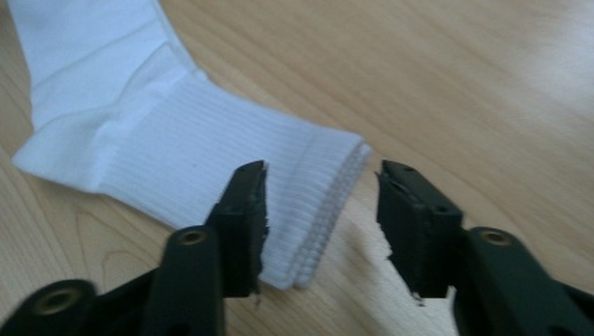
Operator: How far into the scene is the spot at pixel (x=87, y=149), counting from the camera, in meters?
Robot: Estimated at 0.145 meters.
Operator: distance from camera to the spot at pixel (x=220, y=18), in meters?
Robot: Close to 0.200 meters.
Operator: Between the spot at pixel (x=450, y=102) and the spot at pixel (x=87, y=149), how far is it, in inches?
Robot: About 7.4 inches apart.
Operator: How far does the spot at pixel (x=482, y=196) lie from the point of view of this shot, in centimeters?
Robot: 14.1 centimeters or so.
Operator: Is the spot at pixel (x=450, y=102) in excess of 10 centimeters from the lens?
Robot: Yes
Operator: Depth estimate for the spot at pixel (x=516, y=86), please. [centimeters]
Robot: Roughly 16.8 centimeters from the viewpoint.
